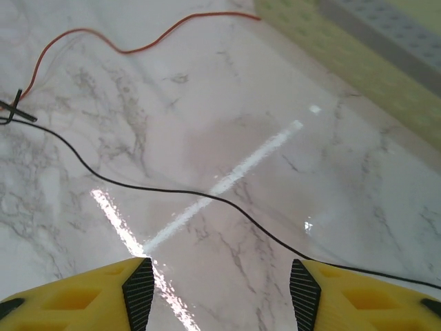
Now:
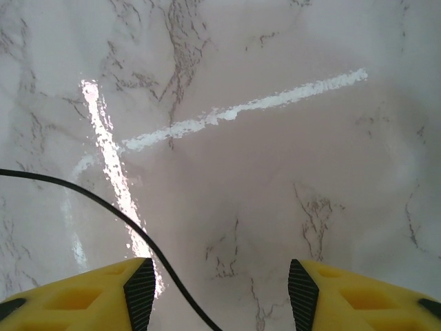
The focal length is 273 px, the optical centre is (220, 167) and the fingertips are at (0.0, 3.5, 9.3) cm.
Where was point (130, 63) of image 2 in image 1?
[113, 143]
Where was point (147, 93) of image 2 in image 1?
[125, 154]
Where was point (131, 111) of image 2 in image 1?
[120, 167]
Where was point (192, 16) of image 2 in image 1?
[135, 109]
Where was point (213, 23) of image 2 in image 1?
[146, 107]
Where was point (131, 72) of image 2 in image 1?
[115, 147]
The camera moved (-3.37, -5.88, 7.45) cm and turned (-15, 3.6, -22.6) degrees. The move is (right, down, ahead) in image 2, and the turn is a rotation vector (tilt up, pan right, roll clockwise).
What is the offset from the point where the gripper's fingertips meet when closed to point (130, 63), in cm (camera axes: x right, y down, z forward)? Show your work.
In image 1: (113, 143)
Lens distortion: small
Corrected for the turn = (113, 143) rotated by (15, -3.6, 22.6) degrees = (118, 19)
Disparity in y = 19 - 63 = -44 px
Pixels from centre = 19 - 167 = -148 px
Depth = (focal length * move down - pixels from centre * move ahead) / disparity = (273 * (-5.88) - (-148) * 7.45) / (-44) = (-1605.24 - (-1102.6)) / (-44) = -502.64 / (-44) = 11.4 cm
Right of the camera = (x - centre x) * depth / focal length = (130 - 220) * 11.4 / 273 = -3.8 cm
Down from the camera = (y - centre y) * depth / focal length = (63 - 167) * 11.4 / 273 = -4.3 cm
From the fingertips = (right, down, depth) - fingertips = (-3.8, -4.3, 11.4) - (0.0, 3.5, 9.3) = (-3.8, -7.8, 2.1) cm
Between the fingers? no
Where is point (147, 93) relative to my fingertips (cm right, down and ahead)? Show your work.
In image 1: (125, 154)
Lens distortion: small
Corrected for the turn = (125, 154) rotated by (15, -3.6, 22.6) degrees = (127, 37)
Disparity in y = 37 - 93 = -56 px
Pixels from centre = 37 - 167 = -130 px
Depth = (focal length * move down - pixels from centre * move ahead) / disparity = (273 * (-5.88) - (-130) * 7.45) / (-56) = (-1605.24 - (-968.5)) / (-56) = -636.74 / (-56) = 11.4 cm
Right of the camera = (x - centre x) * depth / focal length = (147 - 220) * 11.4 / 273 = -3.0 cm
Down from the camera = (y - centre y) * depth / focal length = (93 - 167) * 11.4 / 273 = -3.1 cm
From the fingertips = (right, down, depth) - fingertips = (-3.0, -3.1, 11.4) - (0.0, 3.5, 9.3) = (-3.0, -6.6, 2.1) cm
Between the fingers? no
